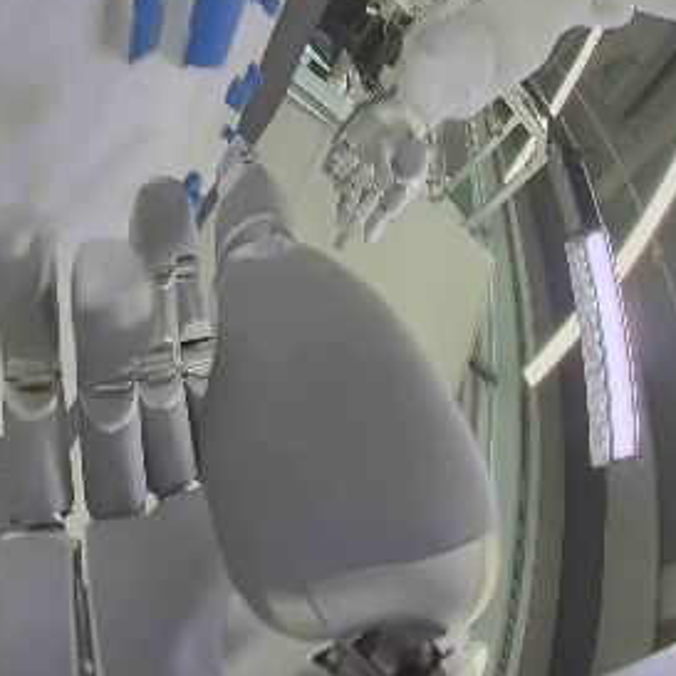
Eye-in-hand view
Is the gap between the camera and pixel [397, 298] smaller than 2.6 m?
yes
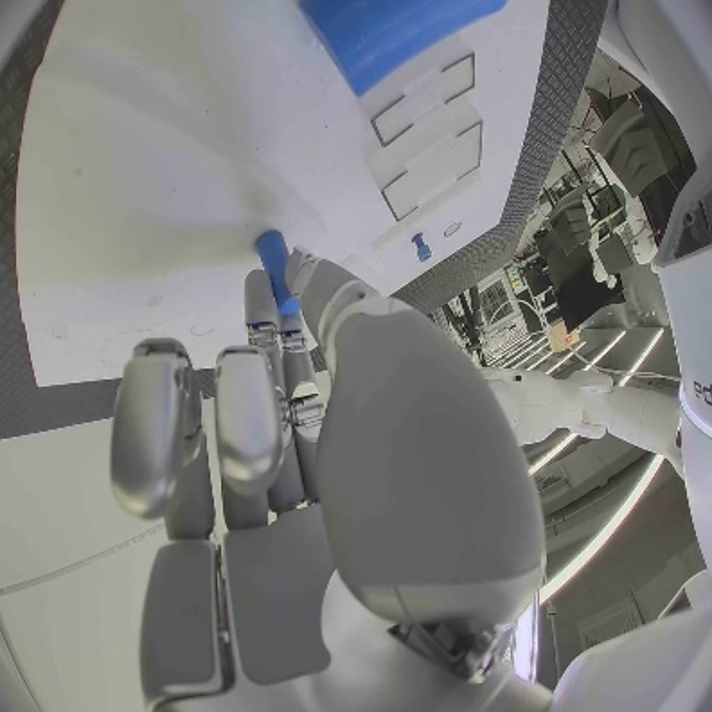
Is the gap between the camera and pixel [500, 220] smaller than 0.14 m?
no
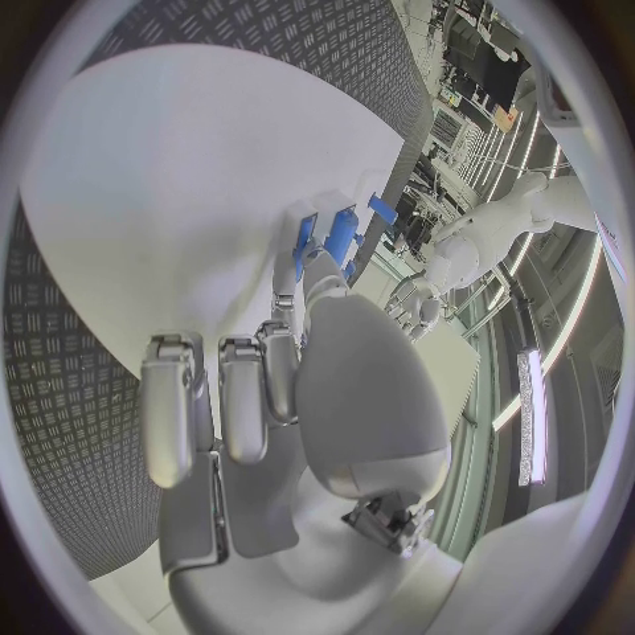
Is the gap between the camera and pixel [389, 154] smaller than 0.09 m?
no
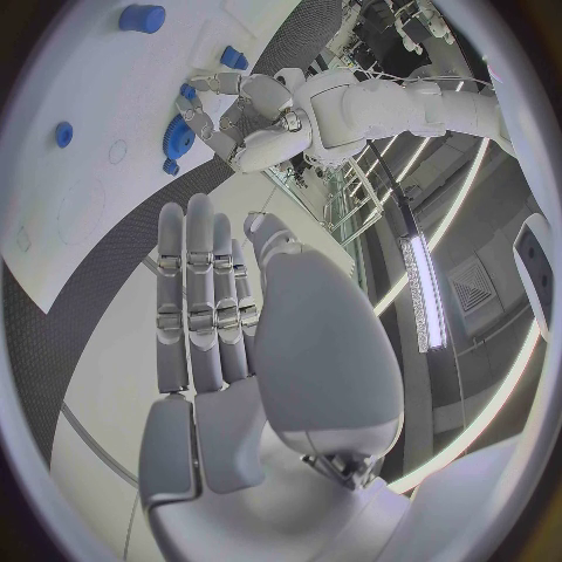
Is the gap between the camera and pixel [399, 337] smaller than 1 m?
no
